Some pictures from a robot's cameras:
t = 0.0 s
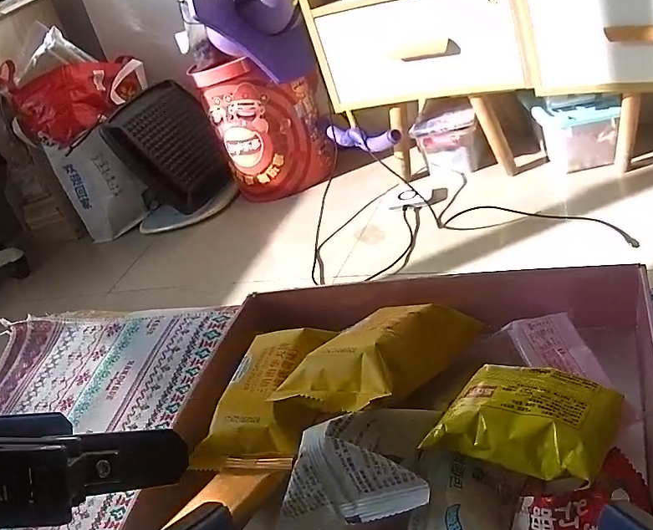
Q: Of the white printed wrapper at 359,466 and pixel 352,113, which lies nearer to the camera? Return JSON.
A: {"answer": "white printed wrapper at 359,466"}
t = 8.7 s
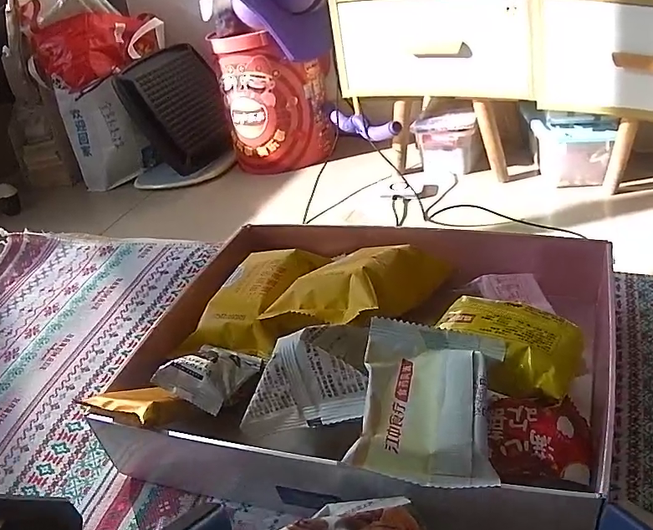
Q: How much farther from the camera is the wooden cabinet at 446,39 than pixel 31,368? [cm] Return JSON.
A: {"answer_cm": 67.8}
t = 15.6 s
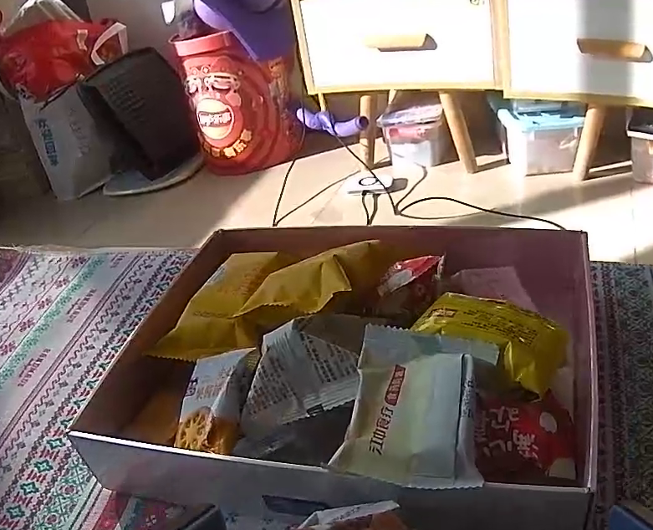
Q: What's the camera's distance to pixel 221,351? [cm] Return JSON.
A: {"answer_cm": 34.5}
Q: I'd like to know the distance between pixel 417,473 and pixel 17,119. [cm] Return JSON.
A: {"answer_cm": 167.7}
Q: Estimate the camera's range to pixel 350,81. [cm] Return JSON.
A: {"answer_cm": 121.0}
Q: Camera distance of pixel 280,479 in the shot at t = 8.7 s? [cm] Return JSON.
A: {"answer_cm": 26.2}
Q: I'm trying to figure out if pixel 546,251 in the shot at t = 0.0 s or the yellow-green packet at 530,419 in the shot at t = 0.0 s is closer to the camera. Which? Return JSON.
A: {"answer": "yellow-green packet at 530,419 in the shot at t = 0.0 s"}
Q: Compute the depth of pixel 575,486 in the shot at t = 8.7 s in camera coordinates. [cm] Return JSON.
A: {"answer_cm": 24.3}
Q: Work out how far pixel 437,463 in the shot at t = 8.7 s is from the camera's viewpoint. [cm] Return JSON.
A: {"answer_cm": 22.6}
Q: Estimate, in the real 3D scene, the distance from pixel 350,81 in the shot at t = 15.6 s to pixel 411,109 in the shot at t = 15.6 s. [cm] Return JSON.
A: {"answer_cm": 14.5}
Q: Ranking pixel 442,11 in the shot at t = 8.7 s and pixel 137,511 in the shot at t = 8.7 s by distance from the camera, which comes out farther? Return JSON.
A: {"answer": "pixel 442,11 in the shot at t = 8.7 s"}
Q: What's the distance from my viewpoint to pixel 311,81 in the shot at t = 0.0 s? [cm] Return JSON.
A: {"answer_cm": 140.8}
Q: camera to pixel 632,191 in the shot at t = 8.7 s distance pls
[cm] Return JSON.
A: {"answer_cm": 114.7}
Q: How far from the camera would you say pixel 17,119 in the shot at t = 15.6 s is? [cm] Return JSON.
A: {"answer_cm": 155.2}
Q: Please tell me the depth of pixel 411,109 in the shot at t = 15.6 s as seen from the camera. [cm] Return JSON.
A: {"answer_cm": 126.1}
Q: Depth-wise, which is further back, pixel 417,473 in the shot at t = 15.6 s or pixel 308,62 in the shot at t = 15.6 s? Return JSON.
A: {"answer": "pixel 308,62 in the shot at t = 15.6 s"}
